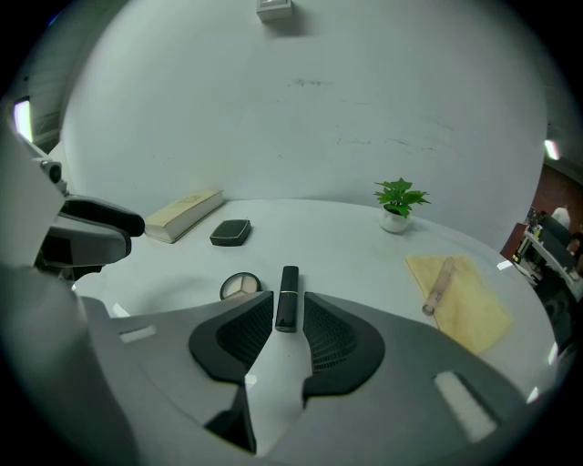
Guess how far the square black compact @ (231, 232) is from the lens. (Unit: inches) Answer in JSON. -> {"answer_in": 9.6}
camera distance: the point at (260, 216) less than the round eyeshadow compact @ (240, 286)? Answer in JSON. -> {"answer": false}
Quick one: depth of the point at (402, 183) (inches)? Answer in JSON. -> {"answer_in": 8.9}
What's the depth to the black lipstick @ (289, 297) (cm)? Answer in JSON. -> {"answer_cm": 13.3}
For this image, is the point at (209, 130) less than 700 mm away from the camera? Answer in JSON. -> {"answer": true}
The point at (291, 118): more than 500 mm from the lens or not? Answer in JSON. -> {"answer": false}
